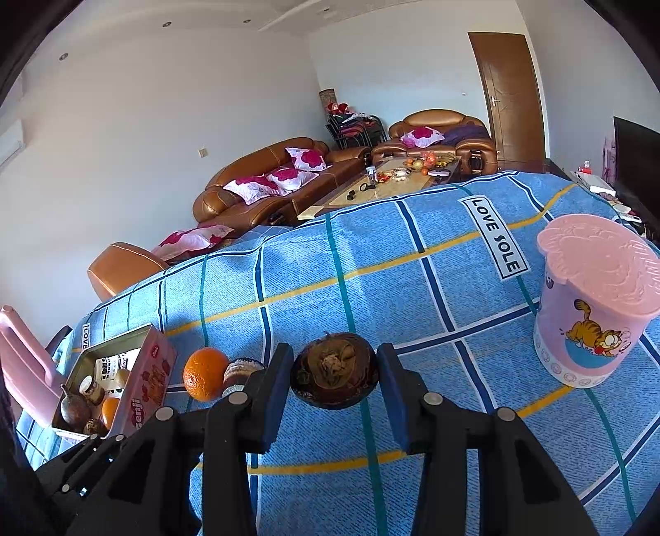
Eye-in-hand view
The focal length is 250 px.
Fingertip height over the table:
0.052 meters
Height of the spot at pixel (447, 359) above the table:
0.000 meters
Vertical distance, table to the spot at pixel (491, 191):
0.053 meters
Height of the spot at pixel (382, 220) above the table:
0.048 meters
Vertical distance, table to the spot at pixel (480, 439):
0.077 meters
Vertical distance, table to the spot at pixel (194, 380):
0.029 meters
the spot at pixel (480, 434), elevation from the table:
0.078 meters
